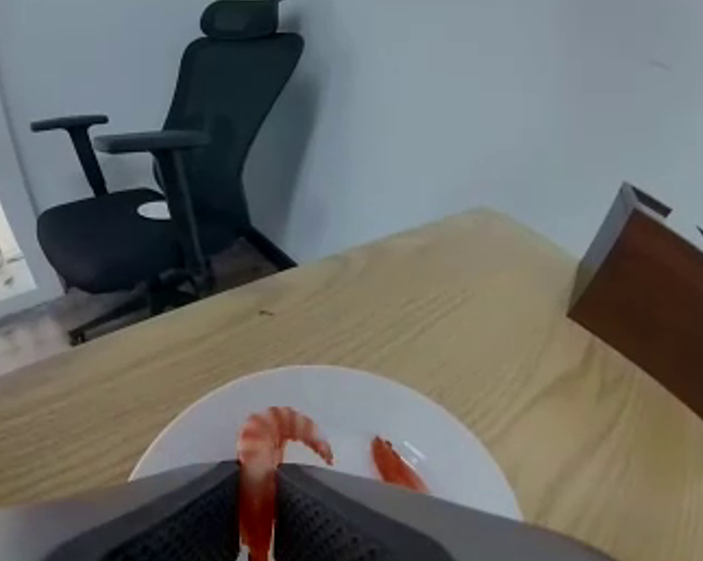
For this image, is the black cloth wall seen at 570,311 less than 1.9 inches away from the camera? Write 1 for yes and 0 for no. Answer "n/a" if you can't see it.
n/a

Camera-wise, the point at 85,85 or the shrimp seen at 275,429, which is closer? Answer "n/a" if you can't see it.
the shrimp seen at 275,429

